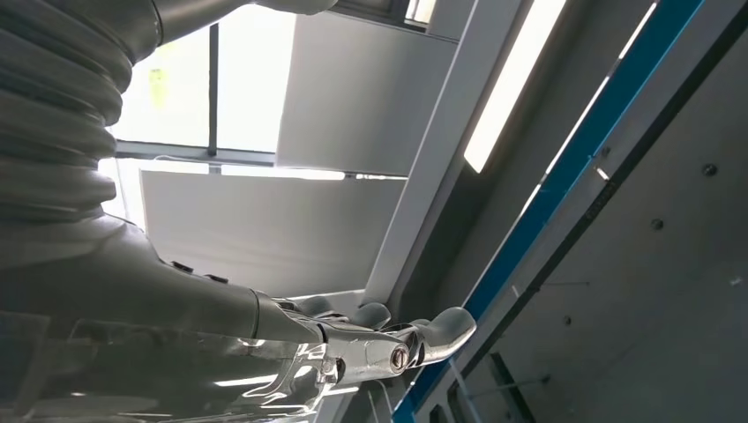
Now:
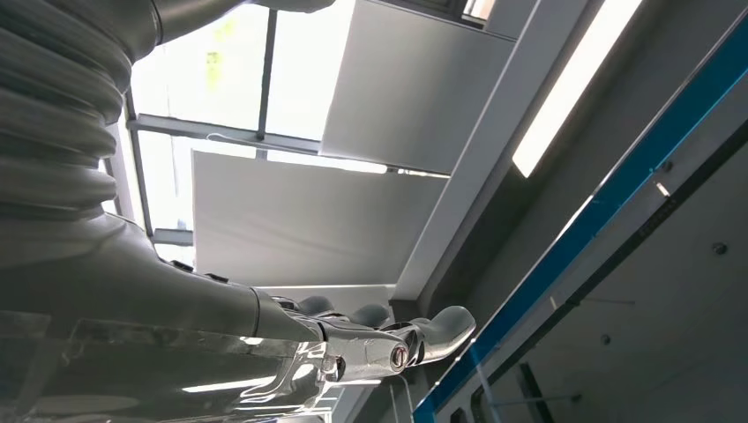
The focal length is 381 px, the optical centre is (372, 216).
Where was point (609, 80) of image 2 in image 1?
[547, 76]
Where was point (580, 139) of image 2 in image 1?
[527, 133]
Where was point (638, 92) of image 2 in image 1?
[573, 86]
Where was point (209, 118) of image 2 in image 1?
[156, 137]
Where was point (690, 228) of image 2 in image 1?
[630, 208]
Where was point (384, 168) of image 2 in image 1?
[341, 175]
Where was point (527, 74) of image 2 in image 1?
[471, 74]
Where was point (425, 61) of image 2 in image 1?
[373, 66]
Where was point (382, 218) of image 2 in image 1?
[344, 225]
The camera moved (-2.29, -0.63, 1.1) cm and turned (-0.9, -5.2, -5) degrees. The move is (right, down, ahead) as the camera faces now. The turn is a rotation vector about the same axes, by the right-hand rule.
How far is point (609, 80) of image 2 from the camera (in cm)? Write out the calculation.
Match in image 1: (547, 76)
Lens distortion: small
Without the rotation = (547, 76) rotated by (0.9, 5.2, 5) degrees = (605, 80)
Disparity in x = 605 - 609 = -4 px, too small to triangulate
Depth by eye ≈ 215.5 cm
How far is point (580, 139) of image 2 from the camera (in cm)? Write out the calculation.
Match in image 1: (527, 133)
Lens distortion: small
Without the rotation = (527, 133) rotated by (0.9, 5.2, 5) degrees = (577, 139)
Disparity in x = 577 - 580 = -3 px, too small to triangulate
Depth by eye ≈ 232.4 cm
